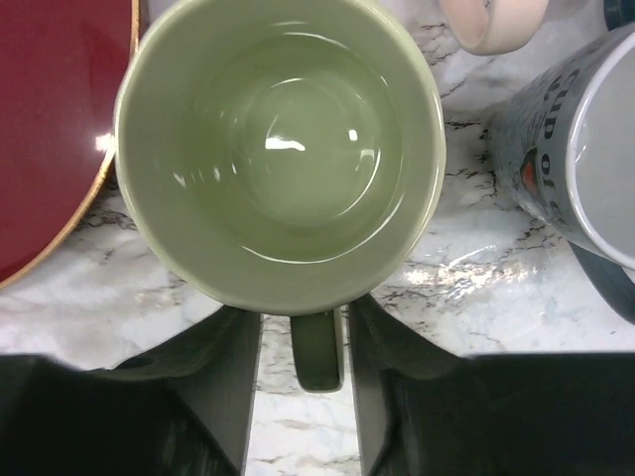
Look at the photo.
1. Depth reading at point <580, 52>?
105 millimetres
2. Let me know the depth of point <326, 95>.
150 millimetres
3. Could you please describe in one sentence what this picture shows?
A top-down view shows a pale green mug with its handle between two dark gripper fingers, with a dark red dish with a gold-coloured rim to the left and a light mug with printed lettering to the right.
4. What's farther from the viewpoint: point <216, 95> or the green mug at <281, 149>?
the green mug at <281, 149>
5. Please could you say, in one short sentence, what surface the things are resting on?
They are on a white and grey marble-patterned surface.
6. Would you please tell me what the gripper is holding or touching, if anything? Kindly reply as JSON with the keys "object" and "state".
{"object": "green mug", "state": "handle is between the gripper fingers; firm contact is not clear"}
